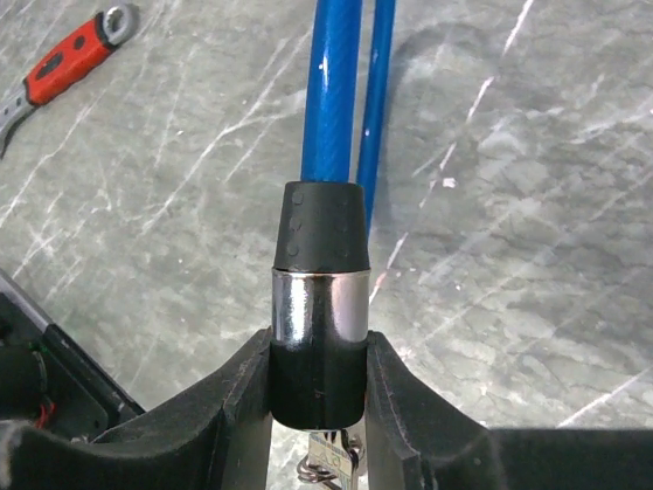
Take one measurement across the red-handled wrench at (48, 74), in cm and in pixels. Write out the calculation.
Real span ≈ 3.4 cm
Edges: (38, 63), (63, 91)
Span in pixels = sqrt((63 - 38)^2 + (91 - 63)^2) = 38 px
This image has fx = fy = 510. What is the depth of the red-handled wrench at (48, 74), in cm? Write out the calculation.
Distance from the camera = focal length * real span / span in pixels = 510 * 3.4 / 38 = 45.6 cm
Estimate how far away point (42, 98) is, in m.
0.456
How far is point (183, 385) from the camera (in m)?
0.376
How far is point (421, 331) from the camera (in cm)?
29.6
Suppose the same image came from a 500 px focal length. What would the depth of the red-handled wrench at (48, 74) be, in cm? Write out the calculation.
Distance from the camera = focal length * real span / span in pixels = 500 * 3.4 / 38 = 44.7 cm
